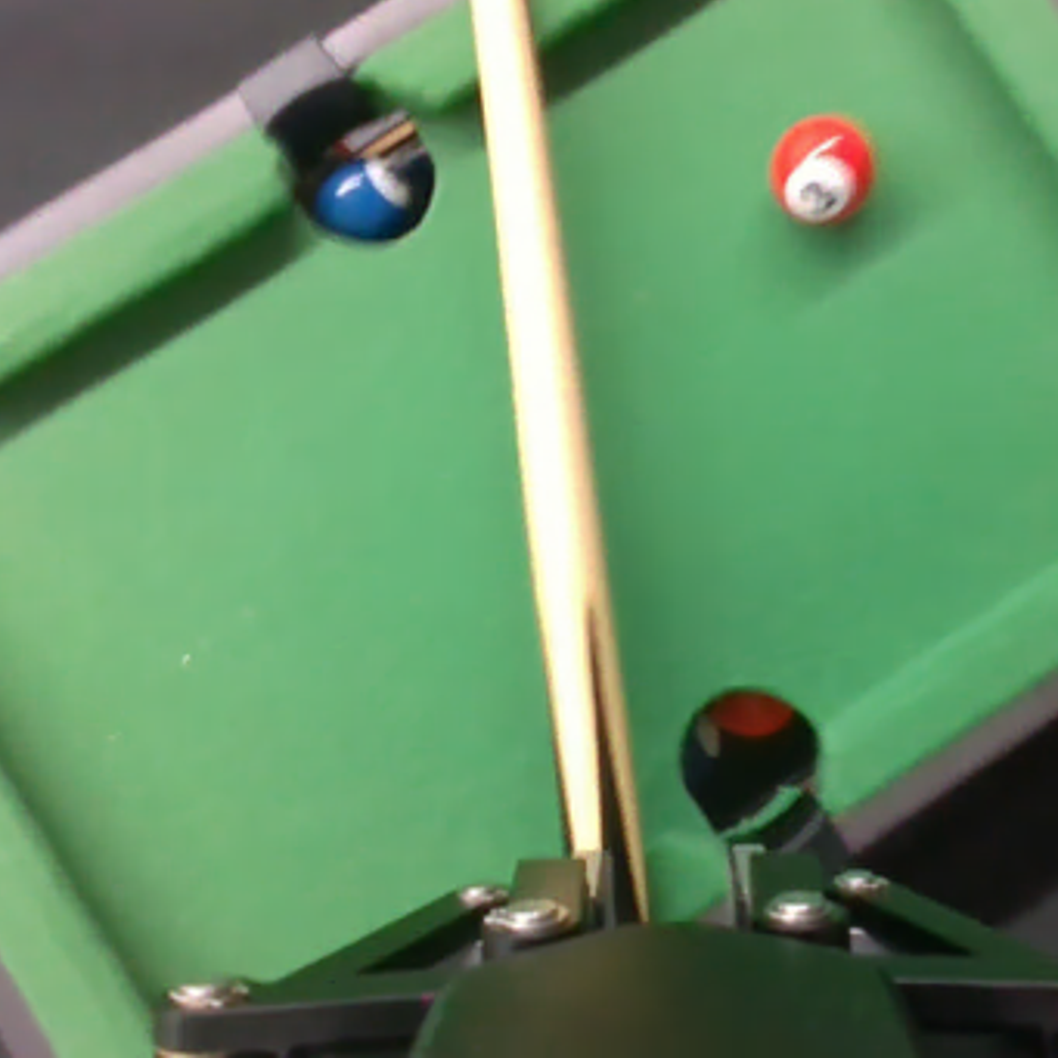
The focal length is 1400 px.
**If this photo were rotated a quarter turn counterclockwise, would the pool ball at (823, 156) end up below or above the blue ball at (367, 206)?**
above

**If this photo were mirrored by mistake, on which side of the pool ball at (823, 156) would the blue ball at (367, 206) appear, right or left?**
right

